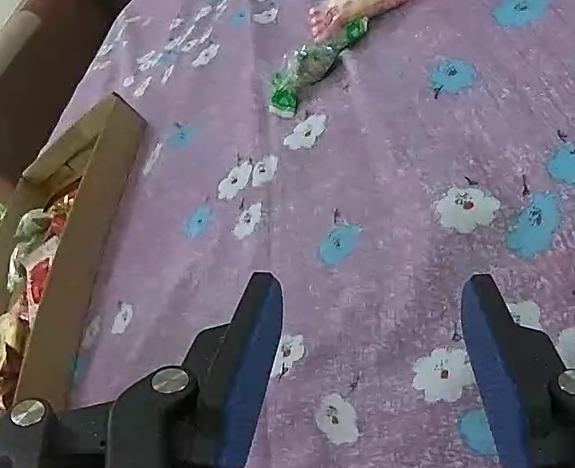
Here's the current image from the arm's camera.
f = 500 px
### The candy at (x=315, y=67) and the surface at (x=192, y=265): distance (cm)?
12.4 centimetres.

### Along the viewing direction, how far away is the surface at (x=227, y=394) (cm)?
8.4 centimetres.

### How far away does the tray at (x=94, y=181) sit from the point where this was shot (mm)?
348 millimetres.

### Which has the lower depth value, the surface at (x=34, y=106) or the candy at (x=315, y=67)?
The candy at (x=315, y=67).

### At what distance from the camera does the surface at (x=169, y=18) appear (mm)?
538 millimetres.

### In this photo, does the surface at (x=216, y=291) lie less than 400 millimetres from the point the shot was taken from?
Yep.

